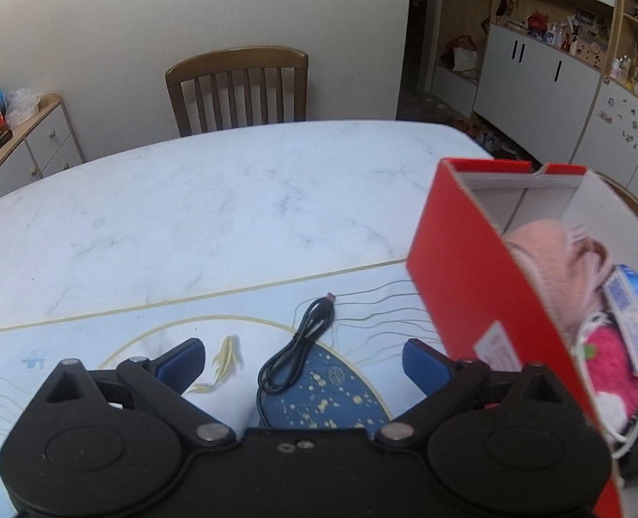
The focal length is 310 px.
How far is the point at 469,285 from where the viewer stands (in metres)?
0.168

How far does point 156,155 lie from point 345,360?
374 mm

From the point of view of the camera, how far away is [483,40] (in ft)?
5.981

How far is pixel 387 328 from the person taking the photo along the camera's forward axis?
0.223 m

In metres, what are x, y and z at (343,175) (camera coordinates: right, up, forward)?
(0.028, 0.095, 0.349)

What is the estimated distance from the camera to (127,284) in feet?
0.787

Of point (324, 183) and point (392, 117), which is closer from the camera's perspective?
point (324, 183)

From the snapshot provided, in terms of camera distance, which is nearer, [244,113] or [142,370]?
[142,370]

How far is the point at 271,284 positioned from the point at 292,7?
98.5cm

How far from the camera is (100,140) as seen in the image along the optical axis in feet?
2.914

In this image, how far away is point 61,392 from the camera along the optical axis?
6.3 centimetres

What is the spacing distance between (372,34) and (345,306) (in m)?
1.088

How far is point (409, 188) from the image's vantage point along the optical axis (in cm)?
34.0

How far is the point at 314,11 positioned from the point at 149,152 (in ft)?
2.656

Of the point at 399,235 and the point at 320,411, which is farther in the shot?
the point at 399,235

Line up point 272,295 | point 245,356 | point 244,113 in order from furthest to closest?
1. point 244,113
2. point 272,295
3. point 245,356

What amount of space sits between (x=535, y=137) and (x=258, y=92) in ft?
5.816

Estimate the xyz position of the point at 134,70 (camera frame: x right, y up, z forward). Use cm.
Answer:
(-59.7, 62.8, 75.8)

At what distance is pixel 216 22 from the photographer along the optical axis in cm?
74.0

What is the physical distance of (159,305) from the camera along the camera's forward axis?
0.228 m

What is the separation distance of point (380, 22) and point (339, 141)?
0.851 meters

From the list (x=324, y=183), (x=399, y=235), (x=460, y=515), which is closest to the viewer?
(x=460, y=515)

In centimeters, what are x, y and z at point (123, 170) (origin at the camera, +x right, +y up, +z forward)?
(-26.9, 12.5, 36.2)
